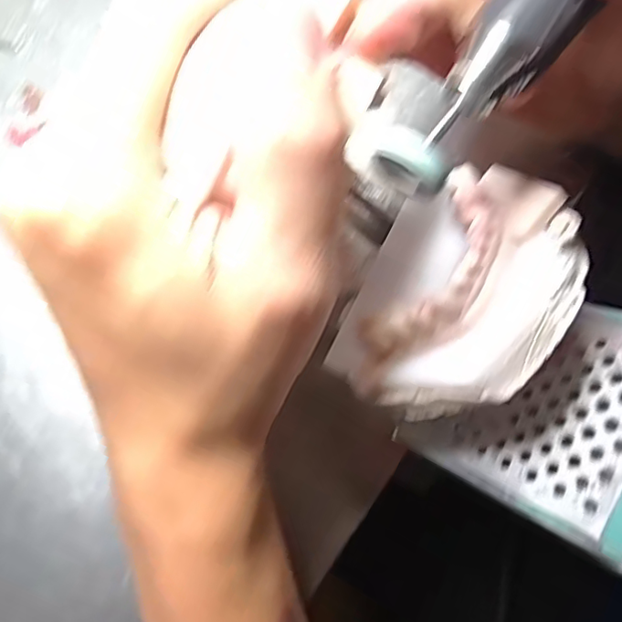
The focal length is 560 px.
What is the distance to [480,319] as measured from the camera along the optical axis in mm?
150

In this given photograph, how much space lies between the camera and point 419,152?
4.44 inches

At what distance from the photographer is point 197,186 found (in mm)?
115

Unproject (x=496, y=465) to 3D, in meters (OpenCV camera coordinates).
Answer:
(0.062, 0.051, 0.193)

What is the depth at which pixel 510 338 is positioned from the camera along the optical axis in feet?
0.485

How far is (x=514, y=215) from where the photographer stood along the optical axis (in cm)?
15.4

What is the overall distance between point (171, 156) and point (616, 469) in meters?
0.151

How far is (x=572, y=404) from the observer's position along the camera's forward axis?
0.612 feet

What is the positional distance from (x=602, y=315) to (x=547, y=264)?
0.195ft

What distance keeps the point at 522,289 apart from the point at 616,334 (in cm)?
6.1

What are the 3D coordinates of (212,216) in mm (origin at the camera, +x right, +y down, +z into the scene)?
(-20, -20, 114)

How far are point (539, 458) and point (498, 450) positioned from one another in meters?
0.014

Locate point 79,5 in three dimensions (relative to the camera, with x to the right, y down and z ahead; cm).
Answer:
(-10.8, -14.3, 25.2)

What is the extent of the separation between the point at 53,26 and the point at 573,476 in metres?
0.280

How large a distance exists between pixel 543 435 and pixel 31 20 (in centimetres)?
27.9

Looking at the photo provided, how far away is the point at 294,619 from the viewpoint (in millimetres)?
164

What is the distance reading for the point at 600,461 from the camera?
0.172 metres

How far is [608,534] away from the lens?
154 mm
